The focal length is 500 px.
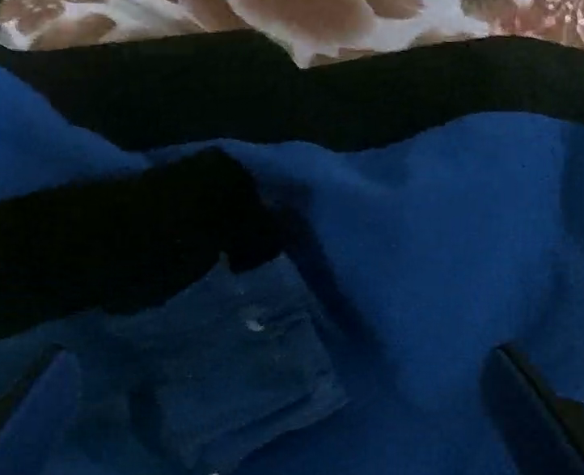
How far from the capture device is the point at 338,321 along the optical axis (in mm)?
181

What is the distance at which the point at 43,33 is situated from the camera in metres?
0.276

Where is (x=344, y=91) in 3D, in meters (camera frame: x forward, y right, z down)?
(0.232, 0.026, -0.071)

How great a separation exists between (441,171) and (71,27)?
24.3 cm

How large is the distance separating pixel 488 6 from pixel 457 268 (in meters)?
0.216

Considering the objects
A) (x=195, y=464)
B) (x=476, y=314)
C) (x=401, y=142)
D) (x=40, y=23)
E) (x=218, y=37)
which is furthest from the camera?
(x=40, y=23)

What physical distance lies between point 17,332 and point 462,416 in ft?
0.581

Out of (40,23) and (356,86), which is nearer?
(356,86)

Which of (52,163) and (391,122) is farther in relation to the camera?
(391,122)

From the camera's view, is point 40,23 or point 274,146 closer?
point 274,146

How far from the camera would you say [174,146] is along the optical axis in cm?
20.7

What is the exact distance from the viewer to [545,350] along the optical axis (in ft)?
0.606

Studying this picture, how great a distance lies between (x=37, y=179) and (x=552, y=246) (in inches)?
9.05

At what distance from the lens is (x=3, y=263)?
0.609 ft

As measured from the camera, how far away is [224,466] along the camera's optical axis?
15.7 centimetres

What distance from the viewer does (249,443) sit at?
15.9cm

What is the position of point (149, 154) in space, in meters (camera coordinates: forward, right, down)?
(0.203, -0.061, -0.035)

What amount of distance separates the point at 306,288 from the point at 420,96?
115 millimetres

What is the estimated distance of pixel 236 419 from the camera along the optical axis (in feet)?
0.518

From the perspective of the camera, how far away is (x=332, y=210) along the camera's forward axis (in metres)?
0.189

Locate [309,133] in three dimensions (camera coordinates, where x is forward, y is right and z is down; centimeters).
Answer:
(21.6, 0.8, -4.6)

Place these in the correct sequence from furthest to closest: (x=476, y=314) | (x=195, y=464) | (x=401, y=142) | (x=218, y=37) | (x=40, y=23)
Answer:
(x=40, y=23), (x=218, y=37), (x=401, y=142), (x=476, y=314), (x=195, y=464)

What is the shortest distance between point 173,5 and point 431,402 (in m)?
0.268
